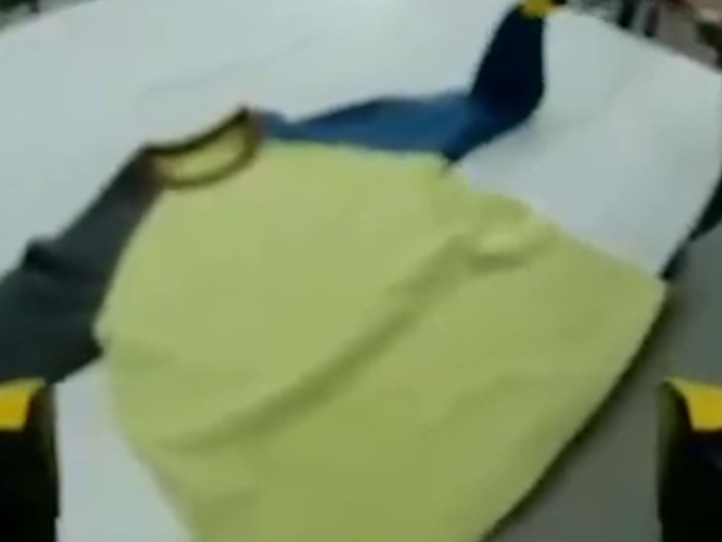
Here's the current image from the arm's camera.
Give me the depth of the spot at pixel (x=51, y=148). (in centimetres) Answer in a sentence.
In camera coordinates, the spot at pixel (x=51, y=148) has a depth of 50.6 cm.
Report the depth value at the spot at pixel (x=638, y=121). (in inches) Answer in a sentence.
Looking through the camera, the spot at pixel (x=638, y=121) is about 21.9 in away.
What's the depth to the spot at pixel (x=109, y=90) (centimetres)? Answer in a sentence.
The spot at pixel (x=109, y=90) lies at roughly 60.5 cm from the camera.
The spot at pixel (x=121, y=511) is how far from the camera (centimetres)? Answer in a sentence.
Measured from the camera, the spot at pixel (x=121, y=511) is 25.4 cm away.
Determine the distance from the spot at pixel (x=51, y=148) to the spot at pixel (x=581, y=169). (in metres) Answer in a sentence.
The distance separating the spot at pixel (x=51, y=148) and the spot at pixel (x=581, y=169) is roughly 0.589 m.
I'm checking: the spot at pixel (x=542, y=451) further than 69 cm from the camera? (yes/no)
No
